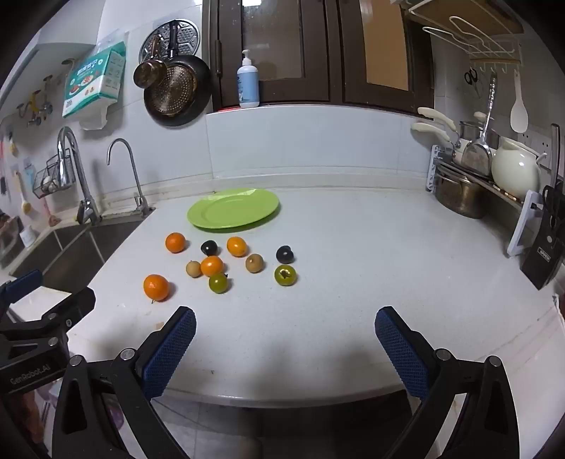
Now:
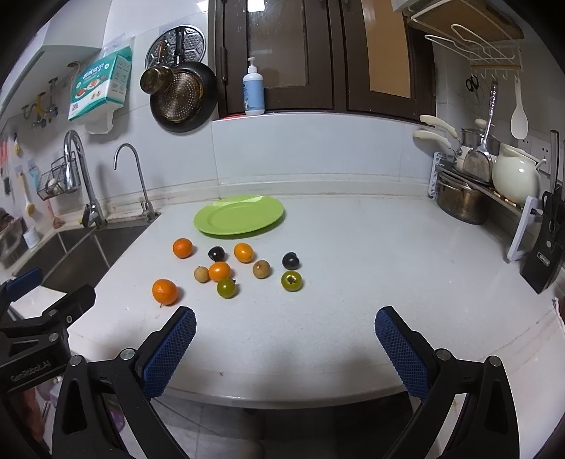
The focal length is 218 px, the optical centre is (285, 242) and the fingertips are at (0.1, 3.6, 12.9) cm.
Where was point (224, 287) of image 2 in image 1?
[216, 282]
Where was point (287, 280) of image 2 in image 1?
[281, 274]
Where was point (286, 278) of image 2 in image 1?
[279, 272]
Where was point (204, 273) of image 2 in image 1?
[196, 267]
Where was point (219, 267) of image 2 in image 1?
[212, 262]
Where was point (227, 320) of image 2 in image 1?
[219, 317]
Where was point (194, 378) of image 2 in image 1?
[189, 377]
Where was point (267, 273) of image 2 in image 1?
[260, 267]
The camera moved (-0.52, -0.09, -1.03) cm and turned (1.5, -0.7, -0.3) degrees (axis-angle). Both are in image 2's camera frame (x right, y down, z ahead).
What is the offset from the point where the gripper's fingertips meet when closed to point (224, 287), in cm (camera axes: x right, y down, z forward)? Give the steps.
Match in image 1: (216, 282)
Lens distortion: small
Corrected for the turn = (216, 282) rotated by (-1.5, 0.7, 0.3) degrees = (218, 287)
Shift in x = 218 - 224 = -6 px, too small to triangulate
Depth by eye ~ 29.1 cm
Right of the camera ~ -8.5 cm
Down from the camera ~ 6.2 cm
Offset = (right, down, depth) - fingertips = (-8.5, 6.2, 29.1) - (0.1, 3.6, 12.9) = (-8.6, 2.6, 16.2) cm
Would the fingertips close on that exact spot? no
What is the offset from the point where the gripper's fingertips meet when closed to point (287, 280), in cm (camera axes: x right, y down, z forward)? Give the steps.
Match in image 1: (281, 274)
Lens distortion: small
Corrected for the turn = (281, 274) rotated by (-1.5, 0.7, 0.3) degrees = (283, 280)
Shift in x = 283 - 287 = -4 px, too small to triangulate
Depth by eye ~ 29.9 cm
Right of the camera = (x - centre x) * depth / focal length = (287 - 285) * 29.9 / 218 = 0.3 cm
Down from the camera = (y - centre y) * depth / focal length = (280 - 242) * 29.9 / 218 = 5.2 cm
Offset = (right, down, depth) - fingertips = (0.3, 5.2, 29.9) - (0.1, 3.6, 12.9) = (0.2, 1.6, 17.0) cm
Would the fingertips close on that exact spot? no
